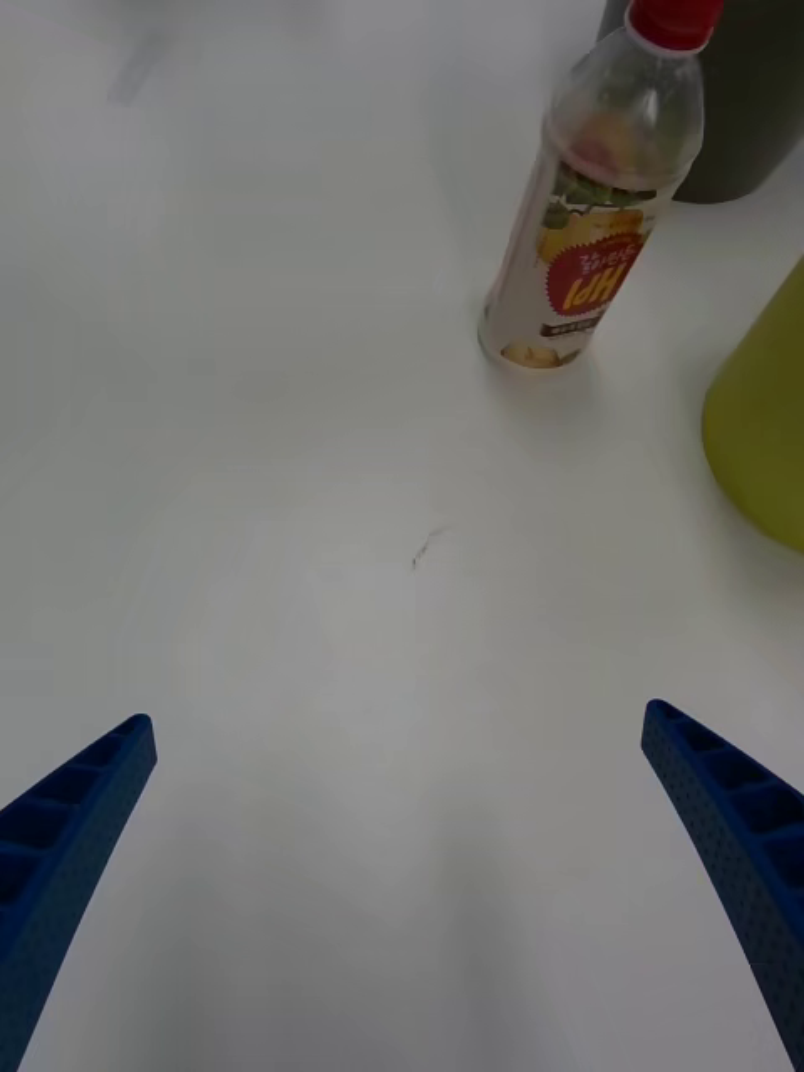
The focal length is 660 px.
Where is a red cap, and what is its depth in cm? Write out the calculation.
Pixel: (665, 24)
Endpoints: (632, 25), (714, 25)
Apparent size = 714 − 632 = 82 px
Real size ≈ 2.8 cm
Distance = focal length × real size ÷ apparent size = 660 × 2.8 ÷ 82 = 22.5 cm
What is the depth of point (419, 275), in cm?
42.2
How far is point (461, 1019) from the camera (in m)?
0.278
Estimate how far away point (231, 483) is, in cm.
35.2
